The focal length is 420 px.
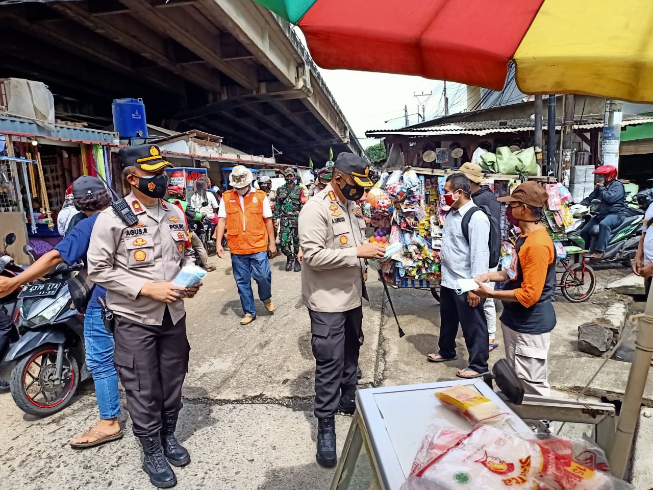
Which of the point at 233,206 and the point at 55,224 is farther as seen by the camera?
the point at 55,224

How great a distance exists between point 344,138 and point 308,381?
28.6 metres

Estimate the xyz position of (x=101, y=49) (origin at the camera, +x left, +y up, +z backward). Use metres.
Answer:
(6.10, 5.29, -11.32)

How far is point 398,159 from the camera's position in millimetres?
15352

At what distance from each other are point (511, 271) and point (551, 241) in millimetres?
329

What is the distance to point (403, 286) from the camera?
510cm

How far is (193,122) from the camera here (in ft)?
65.8

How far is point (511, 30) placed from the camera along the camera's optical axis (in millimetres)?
1197

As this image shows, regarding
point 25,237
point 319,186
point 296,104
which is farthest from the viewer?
point 296,104

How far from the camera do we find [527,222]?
9.06ft

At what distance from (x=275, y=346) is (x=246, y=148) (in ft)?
95.6

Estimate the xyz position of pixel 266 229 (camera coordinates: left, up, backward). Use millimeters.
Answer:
(785, 204, -5461)

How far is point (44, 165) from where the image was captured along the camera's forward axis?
25.2ft

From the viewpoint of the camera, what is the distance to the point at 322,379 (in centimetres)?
282

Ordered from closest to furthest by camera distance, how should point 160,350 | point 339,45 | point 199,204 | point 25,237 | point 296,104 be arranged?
point 339,45, point 160,350, point 25,237, point 199,204, point 296,104

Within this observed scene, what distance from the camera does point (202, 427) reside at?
10.6 feet

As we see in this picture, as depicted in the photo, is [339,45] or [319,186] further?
[319,186]

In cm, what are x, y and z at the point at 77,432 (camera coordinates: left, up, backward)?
(188, -142, -315)

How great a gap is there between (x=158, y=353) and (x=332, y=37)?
7.12 ft

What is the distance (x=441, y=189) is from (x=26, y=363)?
437 centimetres

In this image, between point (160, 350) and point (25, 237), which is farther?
point (25, 237)

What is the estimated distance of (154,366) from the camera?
258 centimetres

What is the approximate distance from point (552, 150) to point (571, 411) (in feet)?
33.9
